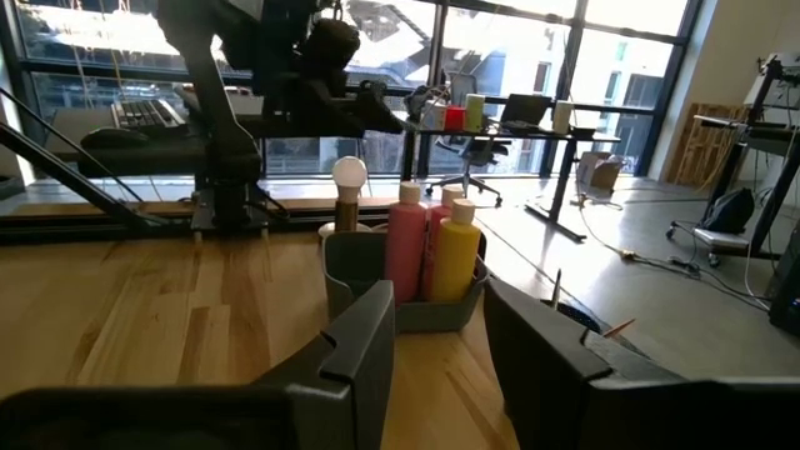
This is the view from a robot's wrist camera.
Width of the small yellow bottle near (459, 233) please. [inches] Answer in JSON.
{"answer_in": 1.8}
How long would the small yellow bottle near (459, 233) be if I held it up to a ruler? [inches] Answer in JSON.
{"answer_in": 5.0}
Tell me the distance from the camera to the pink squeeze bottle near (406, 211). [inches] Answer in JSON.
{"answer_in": 19.6}
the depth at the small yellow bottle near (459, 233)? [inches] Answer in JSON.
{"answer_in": 18.1}
